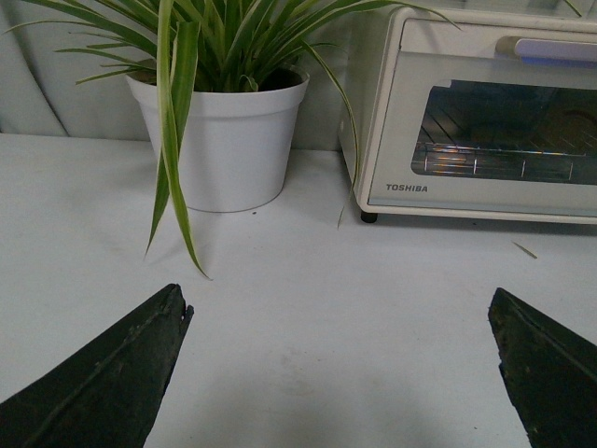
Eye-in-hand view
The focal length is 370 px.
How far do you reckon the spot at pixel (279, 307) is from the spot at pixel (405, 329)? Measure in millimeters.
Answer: 97
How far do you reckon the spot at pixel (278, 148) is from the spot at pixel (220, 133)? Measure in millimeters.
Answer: 72
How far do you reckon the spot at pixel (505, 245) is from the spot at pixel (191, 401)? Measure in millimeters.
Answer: 328
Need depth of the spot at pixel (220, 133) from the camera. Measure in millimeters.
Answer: 337
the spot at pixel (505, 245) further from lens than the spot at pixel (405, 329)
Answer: yes
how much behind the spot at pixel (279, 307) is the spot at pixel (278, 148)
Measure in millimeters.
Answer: 97
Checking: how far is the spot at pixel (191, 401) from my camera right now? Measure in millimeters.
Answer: 222
